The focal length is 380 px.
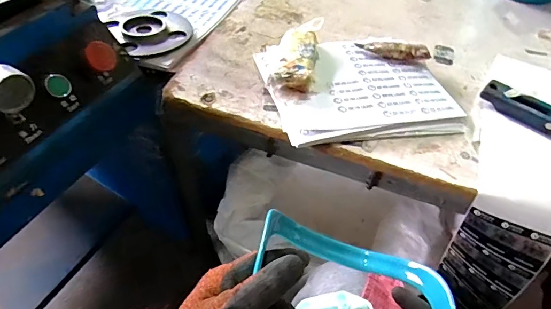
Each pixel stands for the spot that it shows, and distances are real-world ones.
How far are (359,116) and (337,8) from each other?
0.339 metres

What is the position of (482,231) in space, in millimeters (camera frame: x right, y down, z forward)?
(266, 99, 479)

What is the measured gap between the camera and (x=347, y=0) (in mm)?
780

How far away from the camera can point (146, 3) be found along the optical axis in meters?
0.714

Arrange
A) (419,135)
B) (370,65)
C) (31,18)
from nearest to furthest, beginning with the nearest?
1. (31,18)
2. (419,135)
3. (370,65)

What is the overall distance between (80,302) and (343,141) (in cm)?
89.2

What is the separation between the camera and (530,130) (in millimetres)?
532

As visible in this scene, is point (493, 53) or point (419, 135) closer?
point (419, 135)

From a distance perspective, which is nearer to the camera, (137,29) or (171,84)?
(171,84)

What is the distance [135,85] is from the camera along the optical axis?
0.571 m

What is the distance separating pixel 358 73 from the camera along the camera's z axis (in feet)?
1.905

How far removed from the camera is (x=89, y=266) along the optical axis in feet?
3.433

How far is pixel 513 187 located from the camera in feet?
1.510

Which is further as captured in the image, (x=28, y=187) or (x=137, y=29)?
(x=137, y=29)

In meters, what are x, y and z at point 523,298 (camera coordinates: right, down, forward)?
(0.595, 0.345, 0.895)

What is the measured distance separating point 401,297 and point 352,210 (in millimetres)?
477

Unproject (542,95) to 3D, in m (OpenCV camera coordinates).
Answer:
(0.428, -0.095, 0.598)

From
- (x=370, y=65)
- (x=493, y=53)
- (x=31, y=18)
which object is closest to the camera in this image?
(x=31, y=18)

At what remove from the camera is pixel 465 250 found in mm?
527

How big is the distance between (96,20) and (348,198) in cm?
55.9

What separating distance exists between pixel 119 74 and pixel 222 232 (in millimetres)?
280

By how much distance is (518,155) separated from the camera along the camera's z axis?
49.7cm

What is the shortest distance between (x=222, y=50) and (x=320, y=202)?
1.258ft
